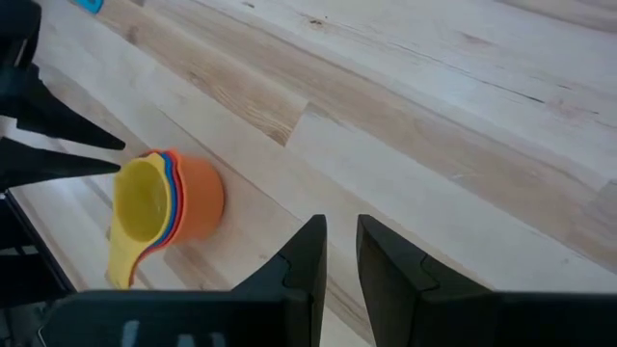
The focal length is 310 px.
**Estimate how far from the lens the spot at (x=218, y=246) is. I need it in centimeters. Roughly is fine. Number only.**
30

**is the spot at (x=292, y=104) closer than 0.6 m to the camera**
yep

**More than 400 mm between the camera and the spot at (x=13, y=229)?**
yep

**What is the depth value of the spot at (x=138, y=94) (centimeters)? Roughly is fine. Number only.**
37

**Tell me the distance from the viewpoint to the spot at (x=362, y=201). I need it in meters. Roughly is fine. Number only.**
0.23

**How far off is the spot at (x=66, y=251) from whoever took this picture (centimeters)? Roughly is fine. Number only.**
43

